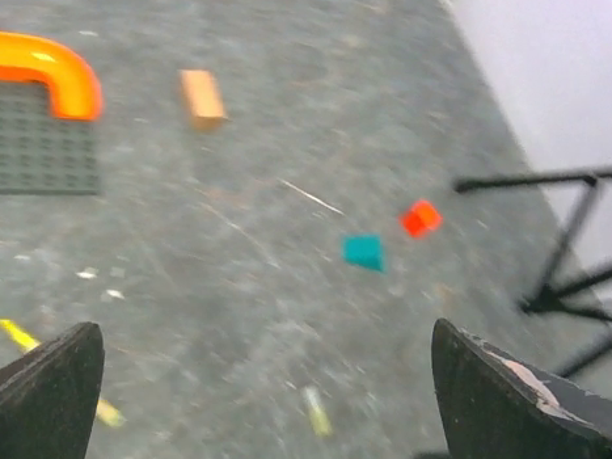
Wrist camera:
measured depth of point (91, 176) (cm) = 43.6
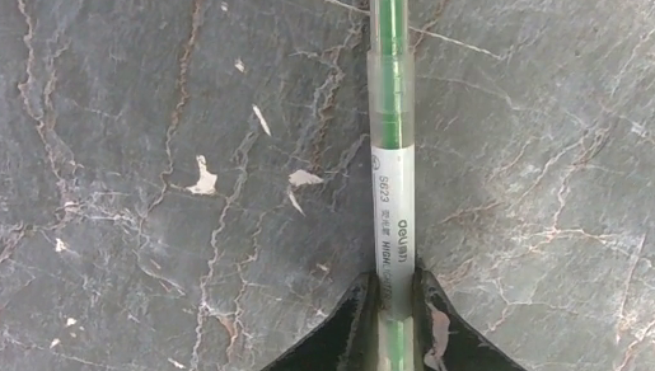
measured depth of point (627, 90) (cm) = 11.9
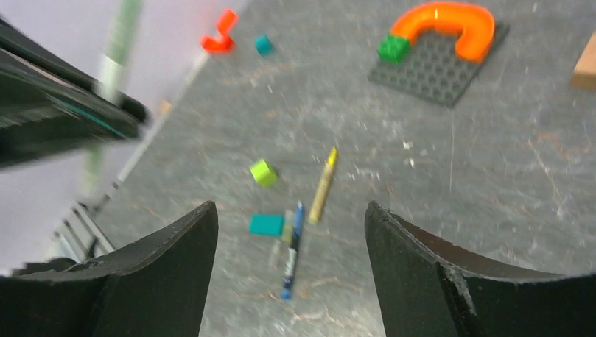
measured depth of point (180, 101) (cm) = 66.8
